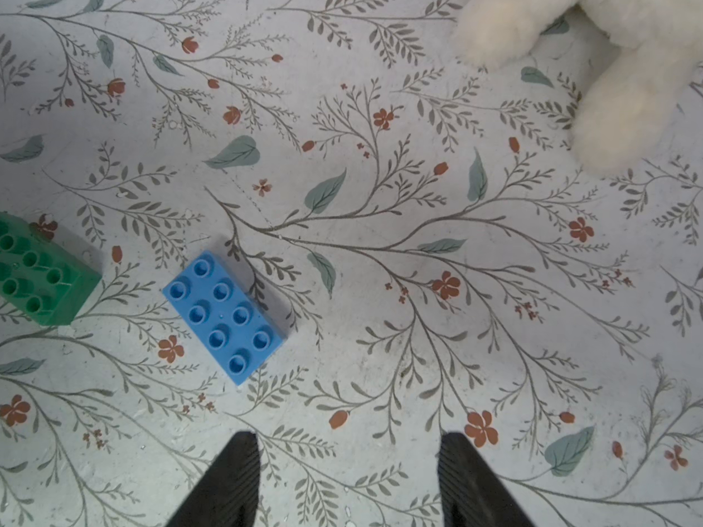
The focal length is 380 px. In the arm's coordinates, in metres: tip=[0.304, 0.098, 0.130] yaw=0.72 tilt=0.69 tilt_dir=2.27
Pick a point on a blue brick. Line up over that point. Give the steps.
Blue brick: pixel (227, 320)
Spot straight below the gripper: (346, 389)
Offset right in the image ≈ -0.064 m
Offset up in the image ≈ 0.035 m
Image right, in the arm's axes = (cos(yaw), sin(yaw)) = (cos(0.72), sin(0.72)) = (0.752, 0.659)
Image up, in the arm's axes = (-sin(yaw), cos(yaw)) = (-0.659, 0.752)
Move = offset right × image right + offset up × image up = -0.064 × (0.752, 0.659) + 0.035 × (-0.659, 0.752) = (-0.071, -0.016) m
New position = tip + move = (0.304, 0.098) + (-0.071, -0.016) = (0.233, 0.082) m
Distance to move = √((-0.071)² + (-0.016)²) = 0.073 m
Lined up already (within 0.02 m)? 0.073 ≥ 0.02, so no
